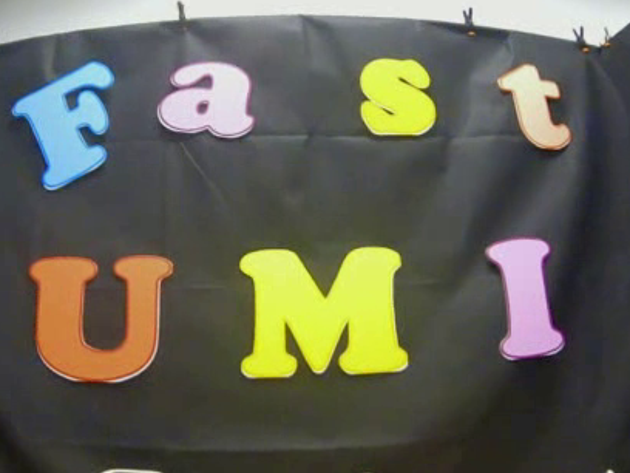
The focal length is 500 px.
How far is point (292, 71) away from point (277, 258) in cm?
55.4

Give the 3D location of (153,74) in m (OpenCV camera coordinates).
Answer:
(-0.397, -0.483, 1.165)

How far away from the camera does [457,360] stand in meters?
0.978

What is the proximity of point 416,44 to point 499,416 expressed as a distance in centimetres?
108.0

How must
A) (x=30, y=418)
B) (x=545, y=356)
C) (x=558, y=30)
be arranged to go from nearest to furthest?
1. (x=30, y=418)
2. (x=545, y=356)
3. (x=558, y=30)

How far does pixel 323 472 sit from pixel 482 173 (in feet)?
2.727

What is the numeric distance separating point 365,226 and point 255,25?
705 mm

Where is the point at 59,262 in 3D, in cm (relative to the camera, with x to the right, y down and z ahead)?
(-55.7, 5.4, 97.7)

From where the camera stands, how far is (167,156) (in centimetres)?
108.8

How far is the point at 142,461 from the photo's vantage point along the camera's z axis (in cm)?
85.0

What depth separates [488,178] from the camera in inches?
44.34

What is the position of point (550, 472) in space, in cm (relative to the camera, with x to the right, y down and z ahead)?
(54.7, 56.0, 88.9)

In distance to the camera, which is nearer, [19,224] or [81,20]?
[19,224]

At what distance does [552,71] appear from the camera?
1.257 metres

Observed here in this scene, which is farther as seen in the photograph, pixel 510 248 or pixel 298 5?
pixel 298 5

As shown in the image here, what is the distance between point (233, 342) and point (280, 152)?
493 millimetres

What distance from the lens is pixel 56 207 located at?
3.354 ft

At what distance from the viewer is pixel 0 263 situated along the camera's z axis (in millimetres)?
954

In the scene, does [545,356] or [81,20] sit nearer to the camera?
[545,356]

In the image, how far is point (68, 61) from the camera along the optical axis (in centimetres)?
116.9

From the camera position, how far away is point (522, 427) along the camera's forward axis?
3.039ft

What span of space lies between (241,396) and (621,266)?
96.4cm

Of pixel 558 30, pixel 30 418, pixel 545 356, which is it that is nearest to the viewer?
pixel 30 418
